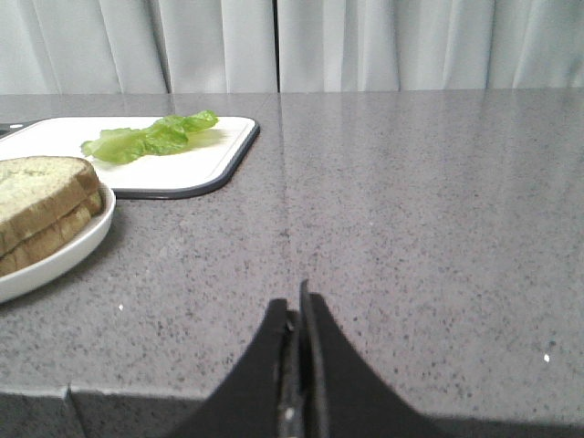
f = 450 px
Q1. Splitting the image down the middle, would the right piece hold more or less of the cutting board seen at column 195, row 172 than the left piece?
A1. less

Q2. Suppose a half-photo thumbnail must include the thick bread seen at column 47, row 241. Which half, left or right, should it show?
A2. left

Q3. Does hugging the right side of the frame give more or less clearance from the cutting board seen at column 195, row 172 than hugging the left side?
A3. more

